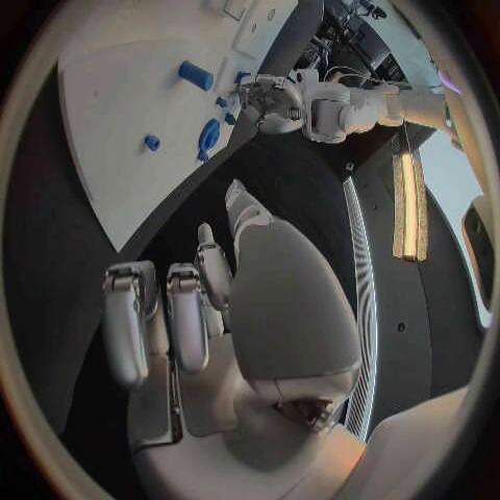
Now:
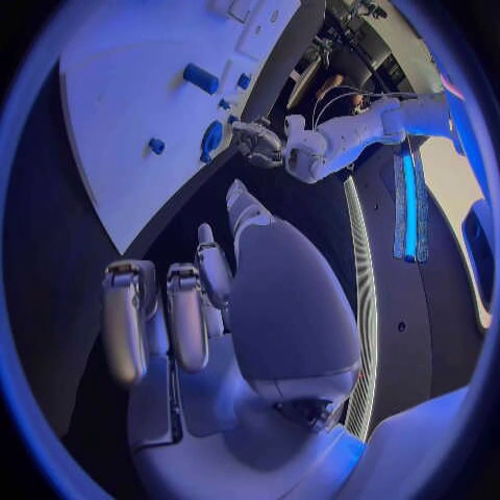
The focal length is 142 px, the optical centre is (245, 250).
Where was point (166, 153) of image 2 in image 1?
[161, 150]
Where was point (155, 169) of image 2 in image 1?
[151, 166]
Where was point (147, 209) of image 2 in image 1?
[143, 207]
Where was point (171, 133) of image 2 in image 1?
[166, 130]
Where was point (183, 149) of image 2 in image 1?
[180, 147]
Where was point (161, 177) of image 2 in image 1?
[158, 175]
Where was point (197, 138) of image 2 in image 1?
[193, 136]
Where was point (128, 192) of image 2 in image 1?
[124, 188]
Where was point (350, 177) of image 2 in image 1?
[349, 178]
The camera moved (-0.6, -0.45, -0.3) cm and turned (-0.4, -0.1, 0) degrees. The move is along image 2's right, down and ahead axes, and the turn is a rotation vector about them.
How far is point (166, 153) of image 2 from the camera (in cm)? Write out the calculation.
Same point in image 1: (161, 150)
Lens distortion: too large to triangulate
Estimated depth ≈ 16.9 cm
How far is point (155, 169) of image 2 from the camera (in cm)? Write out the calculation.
Same point in image 1: (151, 166)
Lens distortion: too large to triangulate
Estimated depth ≈ 16.6 cm
